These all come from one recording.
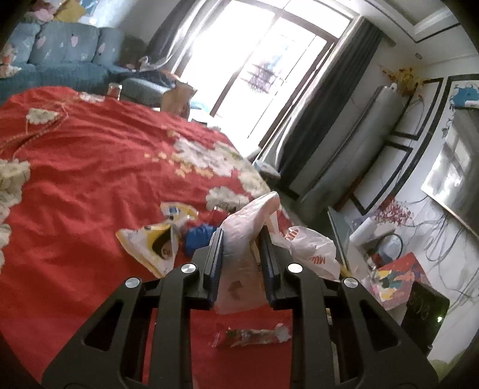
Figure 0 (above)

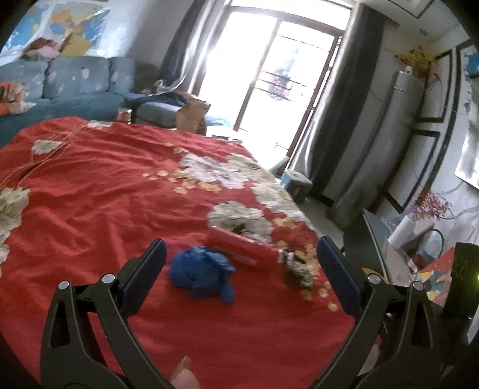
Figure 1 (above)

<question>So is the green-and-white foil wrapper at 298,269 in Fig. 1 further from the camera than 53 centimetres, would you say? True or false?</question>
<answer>false</answer>
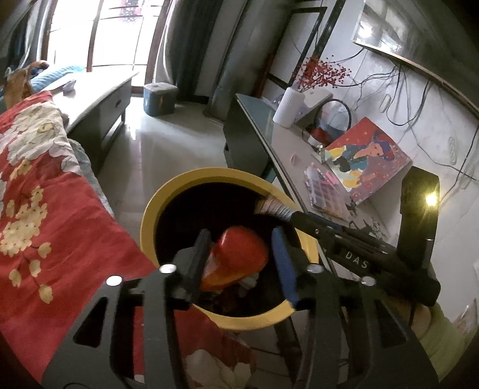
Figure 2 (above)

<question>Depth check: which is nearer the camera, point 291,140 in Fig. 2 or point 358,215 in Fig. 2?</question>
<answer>point 358,215 in Fig. 2</answer>
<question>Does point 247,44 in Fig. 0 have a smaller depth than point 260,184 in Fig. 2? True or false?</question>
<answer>false</answer>
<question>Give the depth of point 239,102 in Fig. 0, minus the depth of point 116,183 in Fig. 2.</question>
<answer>144.6 centimetres</answer>
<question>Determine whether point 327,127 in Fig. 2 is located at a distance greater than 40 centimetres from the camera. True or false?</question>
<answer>true</answer>
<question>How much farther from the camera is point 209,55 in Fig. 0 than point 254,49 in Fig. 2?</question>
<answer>84.6 centimetres</answer>
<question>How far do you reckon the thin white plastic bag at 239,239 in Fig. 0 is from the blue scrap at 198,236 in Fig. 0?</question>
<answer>~13.7 centimetres</answer>
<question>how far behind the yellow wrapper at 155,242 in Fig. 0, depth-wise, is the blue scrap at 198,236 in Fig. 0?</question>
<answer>~3.6 centimetres</answer>
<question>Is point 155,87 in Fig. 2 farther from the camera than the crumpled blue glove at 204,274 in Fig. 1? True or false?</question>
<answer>true</answer>
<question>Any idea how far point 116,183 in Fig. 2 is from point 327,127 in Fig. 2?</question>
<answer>~114.2 centimetres</answer>
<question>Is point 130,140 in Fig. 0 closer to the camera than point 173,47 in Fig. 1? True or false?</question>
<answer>true</answer>
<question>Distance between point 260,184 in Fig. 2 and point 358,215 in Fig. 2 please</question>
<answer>~43.1 centimetres</answer>
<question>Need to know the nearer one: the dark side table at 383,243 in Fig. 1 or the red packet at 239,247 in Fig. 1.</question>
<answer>the red packet</answer>
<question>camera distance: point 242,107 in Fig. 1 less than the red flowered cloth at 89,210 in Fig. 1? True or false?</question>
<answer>false</answer>
